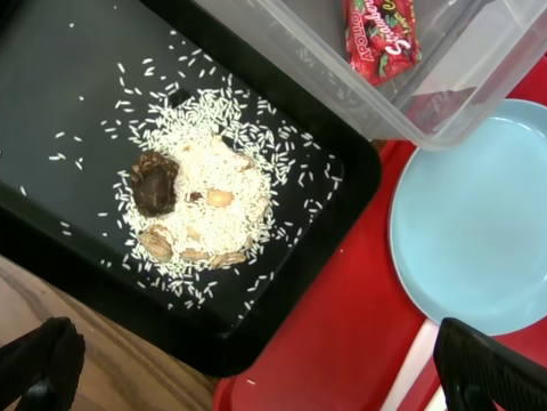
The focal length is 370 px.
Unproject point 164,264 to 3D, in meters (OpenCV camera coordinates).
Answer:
(-0.079, 0.043, 0.265)

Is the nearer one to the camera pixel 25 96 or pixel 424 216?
pixel 25 96

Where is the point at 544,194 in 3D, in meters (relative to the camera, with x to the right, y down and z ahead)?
(0.226, -0.009, 0.315)

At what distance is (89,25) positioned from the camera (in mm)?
237

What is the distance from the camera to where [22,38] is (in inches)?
9.08

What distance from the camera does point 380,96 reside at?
17.5 cm

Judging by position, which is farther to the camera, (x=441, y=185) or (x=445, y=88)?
(x=441, y=185)

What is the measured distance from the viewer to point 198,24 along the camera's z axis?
233 mm

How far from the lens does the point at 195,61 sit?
252mm

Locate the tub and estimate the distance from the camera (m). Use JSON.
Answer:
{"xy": [464, 114], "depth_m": 0.191}

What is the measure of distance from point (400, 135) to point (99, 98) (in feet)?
0.630

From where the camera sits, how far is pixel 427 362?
318 mm

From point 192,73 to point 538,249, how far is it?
0.318 meters

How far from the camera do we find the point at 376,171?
25.0cm

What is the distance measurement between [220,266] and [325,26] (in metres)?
0.189

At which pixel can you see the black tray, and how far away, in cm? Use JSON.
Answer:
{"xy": [8, 126], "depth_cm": 23.5}

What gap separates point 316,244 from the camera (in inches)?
10.59

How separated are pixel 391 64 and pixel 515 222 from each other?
171 millimetres

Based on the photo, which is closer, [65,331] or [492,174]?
[65,331]
